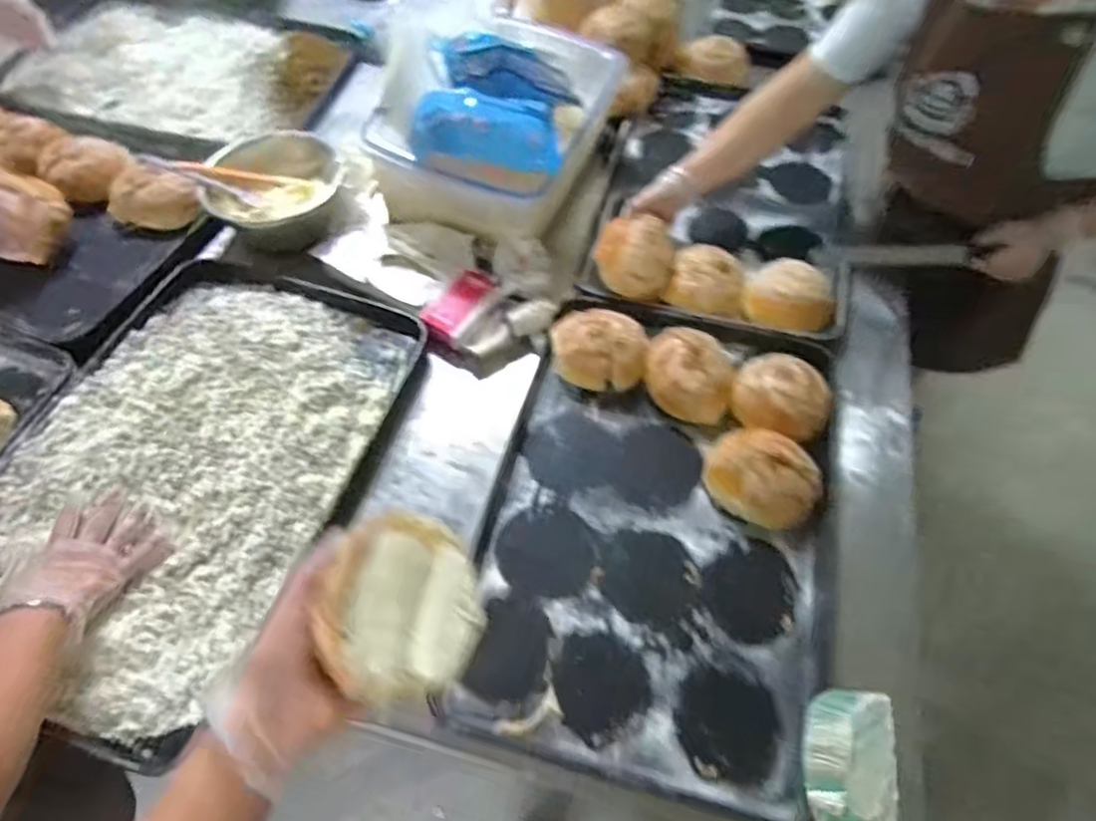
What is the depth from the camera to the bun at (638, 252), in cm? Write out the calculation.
Edges: (638, 214), (638, 301)
Actual span parallel to the image plane ≈ 12.4 cm
Span in the image = 301 − 214 = 87 px
Focal length ≈ 650 px
Depth = focal length × actual span / span in the image = 650 × 12.4 / 87 = 92.6 cm
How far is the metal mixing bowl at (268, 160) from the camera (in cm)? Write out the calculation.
Edges: (201, 195), (337, 195)
Actual span parallel to the image plane ≈ 21.0 cm
Span in the image = 337 − 201 = 136 px
Depth = focal length × actual span / span in the image = 650 × 21.0 / 136 = 100.4 cm
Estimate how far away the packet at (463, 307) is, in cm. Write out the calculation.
Edges: (488, 275), (431, 333)
Actual span parallel to the image plane ≈ 11.6 cm
Span in the image = √((488 − 431)² + (333 − 275)²) = 81 px
Depth = focal length × actual span / span in the image = 650 × 11.6 / 81 = 93.1 cm
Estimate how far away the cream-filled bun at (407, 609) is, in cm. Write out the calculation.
Edges: (391, 511), (391, 703)
Actual span parallel to the image plane ≈ 14.1 cm
Span in the image = 703 − 511 = 192 px
Depth = focal length × actual span / span in the image = 650 × 14.1 / 192 = 47.7 cm
